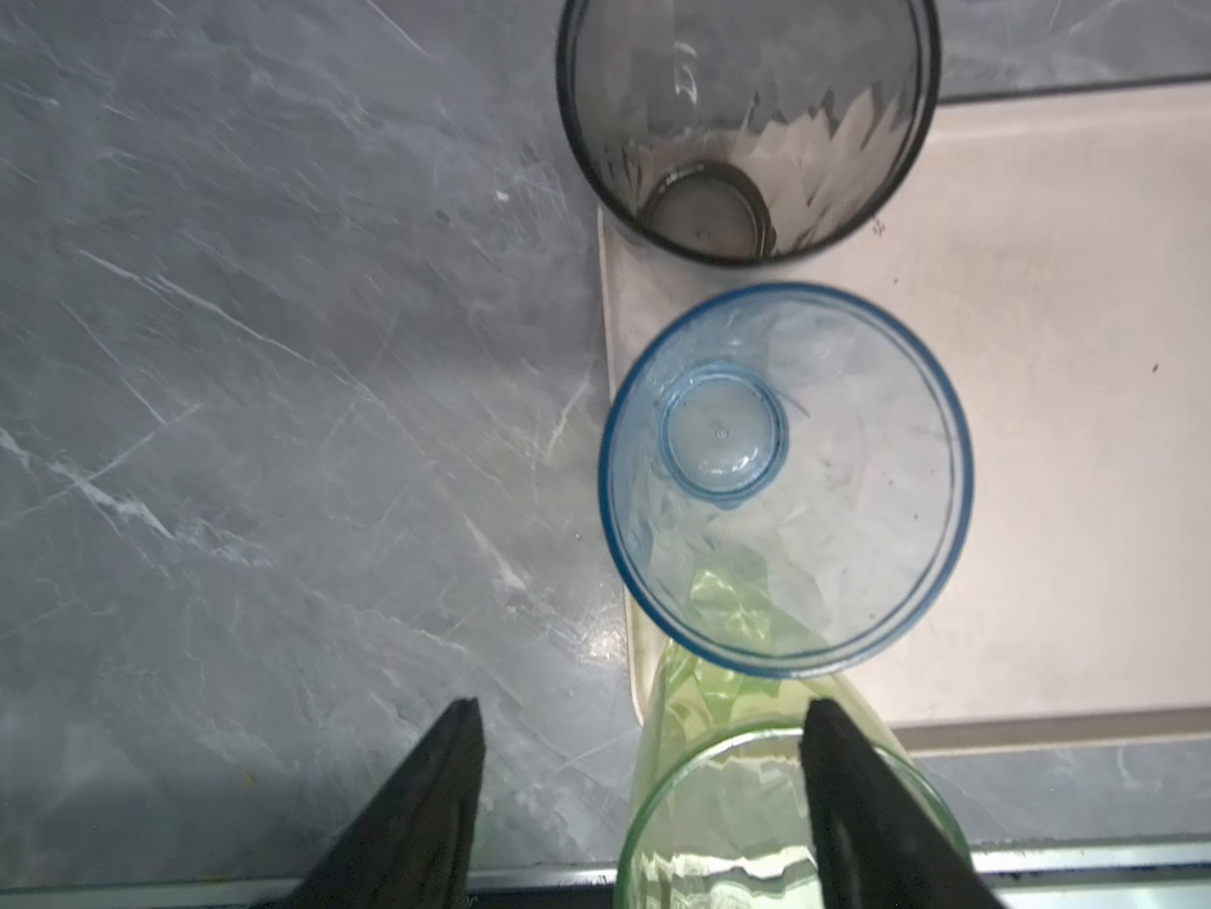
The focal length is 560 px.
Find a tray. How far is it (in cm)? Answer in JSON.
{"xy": [1178, 273], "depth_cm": 25.5}
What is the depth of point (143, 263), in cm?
27.3
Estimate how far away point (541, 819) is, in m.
0.28
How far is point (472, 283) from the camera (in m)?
0.27
